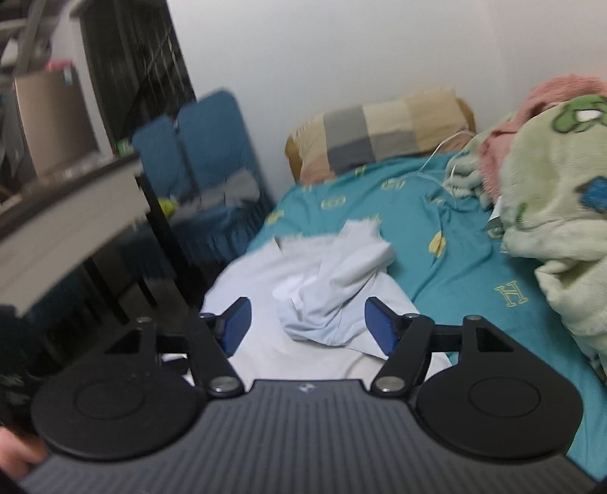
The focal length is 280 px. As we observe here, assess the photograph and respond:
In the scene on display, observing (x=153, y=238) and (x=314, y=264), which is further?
(x=153, y=238)

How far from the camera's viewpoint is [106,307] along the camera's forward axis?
144.0cm

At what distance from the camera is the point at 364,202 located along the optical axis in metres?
0.74

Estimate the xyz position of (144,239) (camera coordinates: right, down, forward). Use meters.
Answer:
(-0.743, 0.021, 1.126)

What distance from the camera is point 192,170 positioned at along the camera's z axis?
1389mm

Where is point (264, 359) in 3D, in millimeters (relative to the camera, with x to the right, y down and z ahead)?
(-58, 164, 345)

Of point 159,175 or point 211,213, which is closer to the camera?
point 211,213

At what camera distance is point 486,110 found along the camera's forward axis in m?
1.02

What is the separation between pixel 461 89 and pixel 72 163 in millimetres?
2277

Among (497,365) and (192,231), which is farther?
(192,231)

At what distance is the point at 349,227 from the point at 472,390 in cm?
52.7

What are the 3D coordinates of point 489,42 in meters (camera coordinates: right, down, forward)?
(0.833, -0.886, 0.869)

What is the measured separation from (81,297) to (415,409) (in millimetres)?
1880

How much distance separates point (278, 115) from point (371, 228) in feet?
3.12

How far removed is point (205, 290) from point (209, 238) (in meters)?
0.24

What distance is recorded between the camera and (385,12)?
92.9 centimetres

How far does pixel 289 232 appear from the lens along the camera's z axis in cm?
72.2

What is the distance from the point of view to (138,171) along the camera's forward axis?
29.81 inches

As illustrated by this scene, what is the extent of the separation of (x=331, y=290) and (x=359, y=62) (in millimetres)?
1091

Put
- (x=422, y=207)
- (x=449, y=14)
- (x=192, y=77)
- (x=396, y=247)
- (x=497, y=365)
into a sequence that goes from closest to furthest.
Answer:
(x=497, y=365) < (x=396, y=247) < (x=422, y=207) < (x=449, y=14) < (x=192, y=77)

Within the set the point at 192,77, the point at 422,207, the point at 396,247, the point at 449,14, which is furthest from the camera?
the point at 192,77

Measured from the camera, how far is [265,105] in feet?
4.12

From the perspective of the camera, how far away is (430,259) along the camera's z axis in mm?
447
